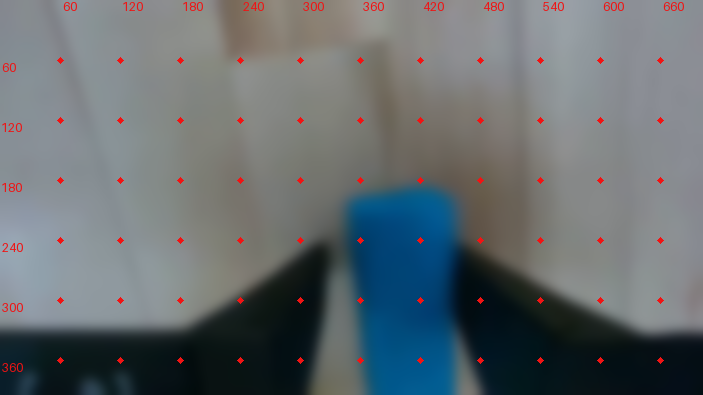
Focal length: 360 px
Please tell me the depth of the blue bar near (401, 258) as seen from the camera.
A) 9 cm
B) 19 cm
A
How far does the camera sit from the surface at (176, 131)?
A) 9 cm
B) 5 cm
A
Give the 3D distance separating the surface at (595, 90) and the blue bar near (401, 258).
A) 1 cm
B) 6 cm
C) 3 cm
B
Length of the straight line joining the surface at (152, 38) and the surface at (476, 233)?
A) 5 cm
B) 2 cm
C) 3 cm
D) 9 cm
D
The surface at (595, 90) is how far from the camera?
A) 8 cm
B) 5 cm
A
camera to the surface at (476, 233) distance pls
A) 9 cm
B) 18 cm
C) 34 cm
A
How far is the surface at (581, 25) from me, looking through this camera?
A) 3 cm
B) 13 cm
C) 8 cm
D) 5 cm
C
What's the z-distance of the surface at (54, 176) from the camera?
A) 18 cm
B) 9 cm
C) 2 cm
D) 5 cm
B
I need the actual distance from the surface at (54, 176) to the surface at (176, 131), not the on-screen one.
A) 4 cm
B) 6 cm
A
